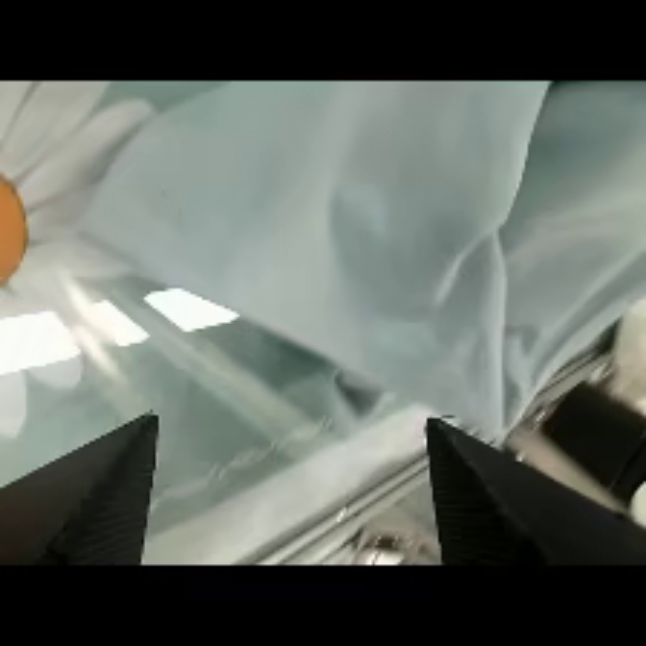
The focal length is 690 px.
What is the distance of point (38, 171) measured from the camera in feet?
0.559

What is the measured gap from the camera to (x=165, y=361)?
23.4 cm

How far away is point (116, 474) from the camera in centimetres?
9.8

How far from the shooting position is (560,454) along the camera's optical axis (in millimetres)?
600

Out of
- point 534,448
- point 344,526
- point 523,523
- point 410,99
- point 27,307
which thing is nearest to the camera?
point 523,523

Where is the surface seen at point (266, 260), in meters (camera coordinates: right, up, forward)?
(-0.012, 0.026, 0.249)

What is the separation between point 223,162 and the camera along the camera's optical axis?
0.214m

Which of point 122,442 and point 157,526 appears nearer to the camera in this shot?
point 122,442

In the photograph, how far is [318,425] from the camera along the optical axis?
33.4cm

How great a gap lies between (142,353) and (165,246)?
37mm

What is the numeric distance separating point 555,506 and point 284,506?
0.272 metres

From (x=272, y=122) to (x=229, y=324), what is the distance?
0.072m

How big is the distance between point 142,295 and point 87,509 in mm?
133

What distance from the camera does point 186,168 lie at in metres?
0.204

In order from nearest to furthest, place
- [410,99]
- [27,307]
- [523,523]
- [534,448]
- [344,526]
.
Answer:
[523,523] → [27,307] → [410,99] → [344,526] → [534,448]

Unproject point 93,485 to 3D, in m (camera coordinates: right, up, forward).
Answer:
(-0.027, -0.020, 0.089)

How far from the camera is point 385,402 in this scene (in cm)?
37.6

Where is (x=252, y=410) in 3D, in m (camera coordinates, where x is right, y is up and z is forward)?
(-0.020, -0.032, 0.287)

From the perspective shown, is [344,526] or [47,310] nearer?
[47,310]

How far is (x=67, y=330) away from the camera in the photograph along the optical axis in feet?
0.648

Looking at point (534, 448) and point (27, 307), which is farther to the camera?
point (534, 448)

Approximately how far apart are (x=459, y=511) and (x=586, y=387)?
1.915 feet

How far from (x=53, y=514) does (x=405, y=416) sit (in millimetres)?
340
